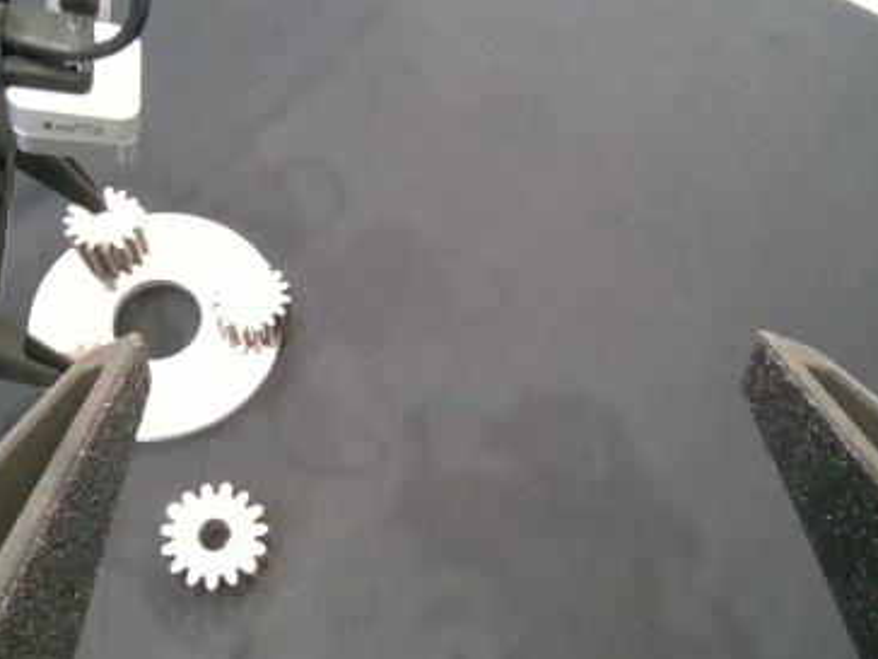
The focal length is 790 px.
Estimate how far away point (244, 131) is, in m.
0.50
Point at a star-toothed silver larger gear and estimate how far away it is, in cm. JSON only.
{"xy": [215, 549], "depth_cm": 39.7}
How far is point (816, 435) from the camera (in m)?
0.10
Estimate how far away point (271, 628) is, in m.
0.39
